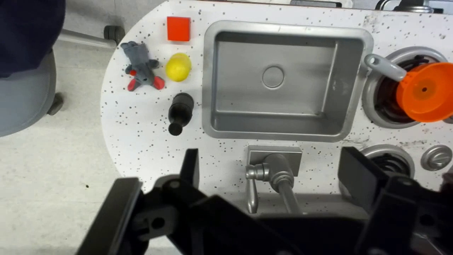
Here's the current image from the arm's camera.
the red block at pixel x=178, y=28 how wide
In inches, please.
1.2 inches
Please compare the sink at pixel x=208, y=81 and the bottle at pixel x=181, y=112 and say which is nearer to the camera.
the bottle
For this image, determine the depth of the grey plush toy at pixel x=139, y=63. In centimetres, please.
35.8 centimetres
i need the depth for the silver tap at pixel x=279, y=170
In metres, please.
0.393 metres
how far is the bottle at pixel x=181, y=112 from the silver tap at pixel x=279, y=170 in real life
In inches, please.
6.7 inches
